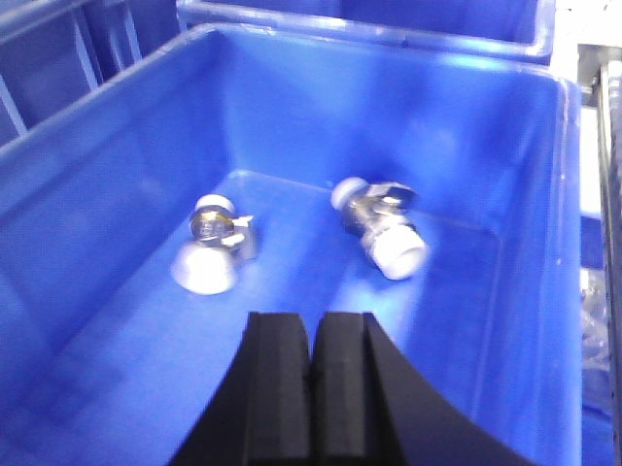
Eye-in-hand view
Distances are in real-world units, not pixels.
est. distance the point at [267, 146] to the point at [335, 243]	12.8 cm
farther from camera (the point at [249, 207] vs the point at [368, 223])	the point at [249, 207]
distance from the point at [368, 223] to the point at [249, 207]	13.1 cm
